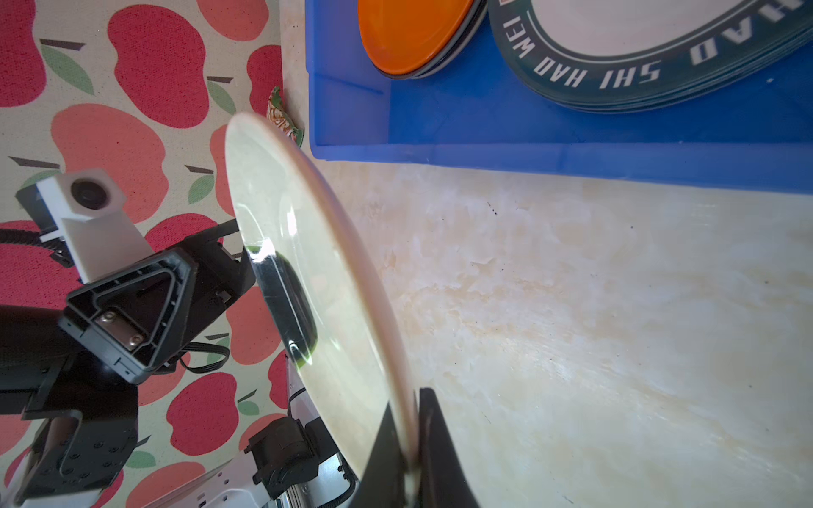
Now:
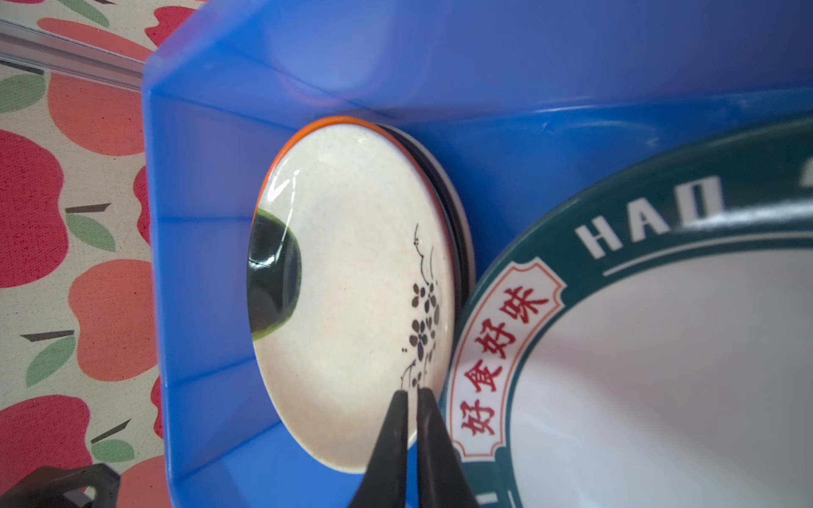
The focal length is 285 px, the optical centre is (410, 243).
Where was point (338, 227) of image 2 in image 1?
out of view
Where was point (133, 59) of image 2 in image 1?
out of view
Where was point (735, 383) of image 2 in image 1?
out of view
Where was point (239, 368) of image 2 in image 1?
[348, 93]
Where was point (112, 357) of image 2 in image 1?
hidden
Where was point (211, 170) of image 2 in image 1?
out of view
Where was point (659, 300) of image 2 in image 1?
out of view
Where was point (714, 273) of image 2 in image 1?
out of view
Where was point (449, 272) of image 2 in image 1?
out of view
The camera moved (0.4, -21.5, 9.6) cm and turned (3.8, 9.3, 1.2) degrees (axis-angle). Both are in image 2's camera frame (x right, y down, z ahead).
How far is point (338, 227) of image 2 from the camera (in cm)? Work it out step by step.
In image 1: out of view, so can't triangulate
Estimated depth ≈ 15.4 cm
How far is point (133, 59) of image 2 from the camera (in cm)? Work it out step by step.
In image 1: out of view, so can't triangulate
Estimated depth ≈ 41.7 cm
